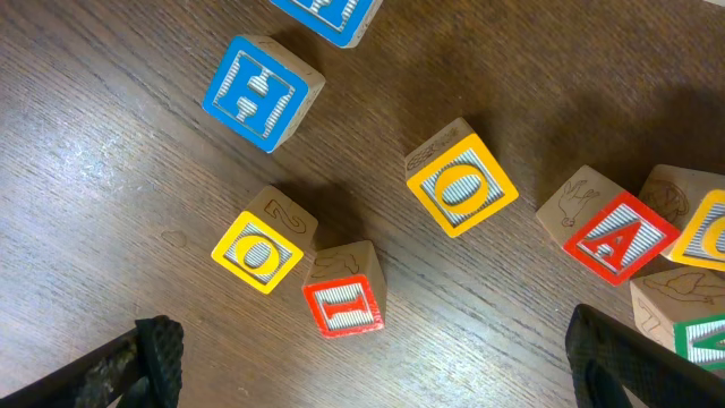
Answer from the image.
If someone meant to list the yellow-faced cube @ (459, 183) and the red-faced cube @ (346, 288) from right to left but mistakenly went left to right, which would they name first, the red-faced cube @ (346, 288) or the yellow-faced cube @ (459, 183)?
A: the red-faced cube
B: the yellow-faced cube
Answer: A
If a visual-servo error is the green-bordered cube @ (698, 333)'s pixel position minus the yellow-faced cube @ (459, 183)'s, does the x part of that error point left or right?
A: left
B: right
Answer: B
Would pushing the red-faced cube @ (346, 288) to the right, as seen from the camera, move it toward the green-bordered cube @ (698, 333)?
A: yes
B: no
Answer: A
